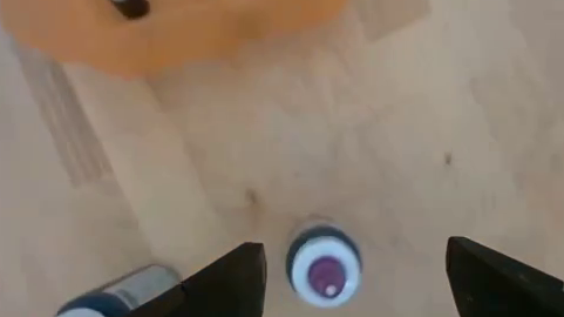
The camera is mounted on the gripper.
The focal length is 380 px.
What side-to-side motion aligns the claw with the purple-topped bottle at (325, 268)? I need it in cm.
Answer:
left by 0.9
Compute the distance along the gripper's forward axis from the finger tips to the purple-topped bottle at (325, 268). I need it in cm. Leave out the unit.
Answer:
3.0
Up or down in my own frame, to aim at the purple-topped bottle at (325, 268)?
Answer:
down
